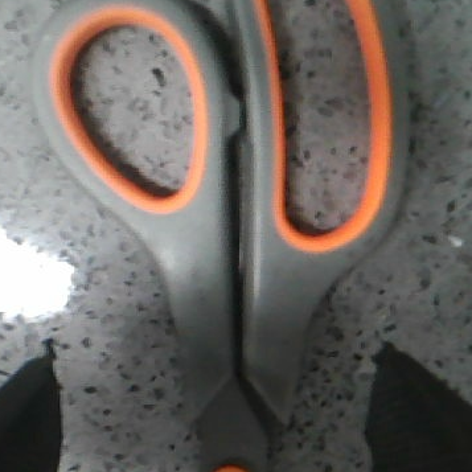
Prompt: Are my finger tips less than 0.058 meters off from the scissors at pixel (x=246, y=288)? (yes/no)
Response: Yes.

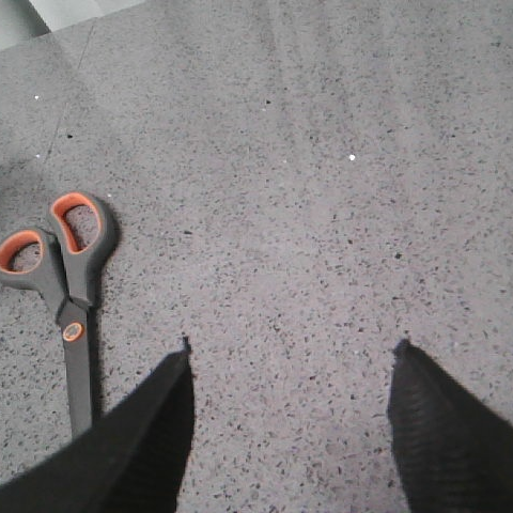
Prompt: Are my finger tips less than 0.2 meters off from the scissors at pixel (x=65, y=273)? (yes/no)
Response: No.

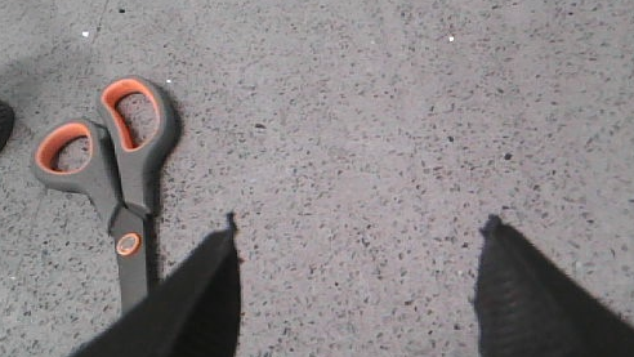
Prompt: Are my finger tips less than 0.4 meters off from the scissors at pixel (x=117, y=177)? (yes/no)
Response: Yes.

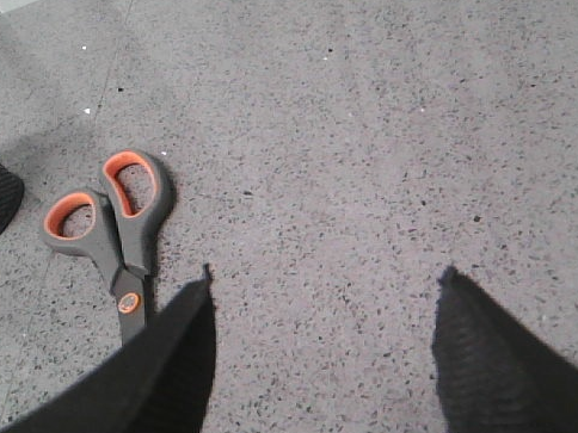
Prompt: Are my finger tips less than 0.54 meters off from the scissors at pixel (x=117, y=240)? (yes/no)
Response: Yes.

